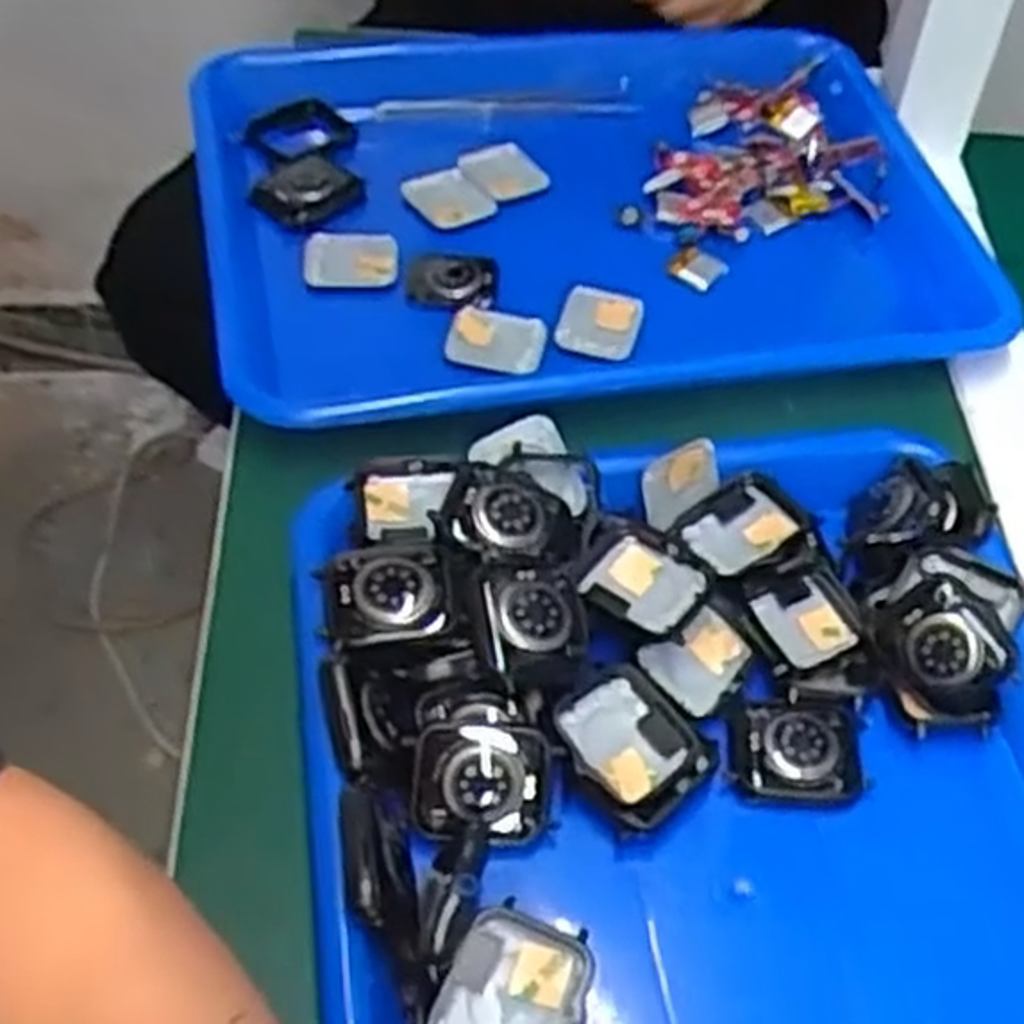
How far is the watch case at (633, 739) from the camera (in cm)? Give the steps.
Edges: (566, 696), (679, 809)
Physical span ~ 5.2 cm
Span in the image = sqrt((679 - 566)**2 + (809 - 696)**2) = 160 px
Focal length ~ 1300 px
Distance from the camera = focal length * physical span / span in the image = 1300 * 5.2 / 160 = 42.2 cm
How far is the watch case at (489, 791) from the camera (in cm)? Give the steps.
Edges: (411, 783), (550, 783)
Physical span ~ 4.3 cm
Span in the image = 550 - 411 = 139 px
Distance from the camera = focal length * physical span / span in the image = 1300 * 4.3 / 139 = 40.2 cm
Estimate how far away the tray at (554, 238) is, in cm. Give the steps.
Edges: (213, 337), (989, 253)
Physical span ~ 37.1 cm
Span in the image = sqrt((989 - 213)**2 + (337 - 253)**2) = 781 px
Distance from the camera = focal length * physical span / span in the image = 1300 * 37.1 / 781 = 61.8 cm
